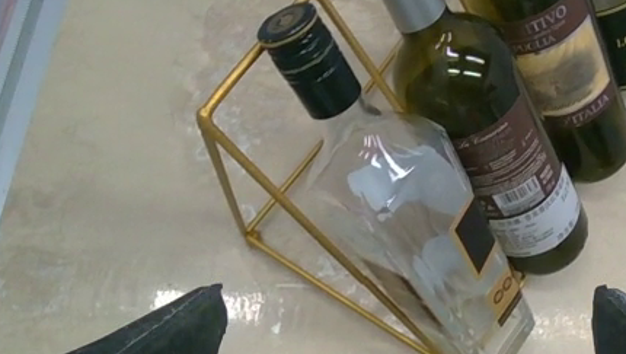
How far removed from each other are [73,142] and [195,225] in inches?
4.33

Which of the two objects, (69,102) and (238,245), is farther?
(69,102)

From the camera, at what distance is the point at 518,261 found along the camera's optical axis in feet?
1.408

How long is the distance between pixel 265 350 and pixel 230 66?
22.7cm

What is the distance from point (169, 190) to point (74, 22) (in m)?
0.160

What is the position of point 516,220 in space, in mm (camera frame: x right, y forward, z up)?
(132, 392, -28)

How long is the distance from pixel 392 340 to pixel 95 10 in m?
0.351

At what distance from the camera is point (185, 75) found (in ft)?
1.727

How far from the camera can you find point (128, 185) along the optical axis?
1.623 feet

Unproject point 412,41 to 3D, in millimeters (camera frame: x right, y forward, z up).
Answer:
(54, 336, 73)

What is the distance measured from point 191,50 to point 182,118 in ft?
0.199

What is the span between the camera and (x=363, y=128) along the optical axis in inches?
12.08

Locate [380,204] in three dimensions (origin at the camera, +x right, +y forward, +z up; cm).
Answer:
(3.4, 30.6, -1.4)

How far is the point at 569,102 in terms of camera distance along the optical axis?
1.342 ft

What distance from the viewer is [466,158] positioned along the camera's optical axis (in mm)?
358

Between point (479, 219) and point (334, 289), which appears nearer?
point (479, 219)

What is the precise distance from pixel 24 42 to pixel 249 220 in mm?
232

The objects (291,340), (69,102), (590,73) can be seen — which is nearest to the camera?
(590,73)

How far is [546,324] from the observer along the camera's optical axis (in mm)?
461

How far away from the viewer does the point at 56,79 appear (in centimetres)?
52.3

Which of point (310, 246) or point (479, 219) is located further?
point (310, 246)

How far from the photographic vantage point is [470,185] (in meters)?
0.341

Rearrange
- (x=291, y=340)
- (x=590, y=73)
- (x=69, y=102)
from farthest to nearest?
(x=69, y=102) → (x=291, y=340) → (x=590, y=73)
